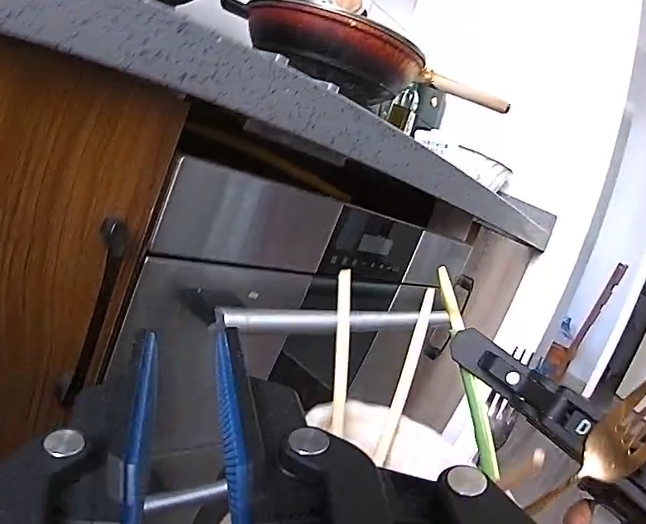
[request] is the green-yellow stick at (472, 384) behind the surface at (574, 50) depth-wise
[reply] No
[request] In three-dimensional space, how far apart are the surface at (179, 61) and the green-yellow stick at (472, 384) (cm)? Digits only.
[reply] 24.0
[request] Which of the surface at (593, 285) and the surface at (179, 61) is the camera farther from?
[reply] surface at (593, 285)
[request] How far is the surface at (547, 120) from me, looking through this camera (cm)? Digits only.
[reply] 114.3
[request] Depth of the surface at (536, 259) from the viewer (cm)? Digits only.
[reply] 115.6
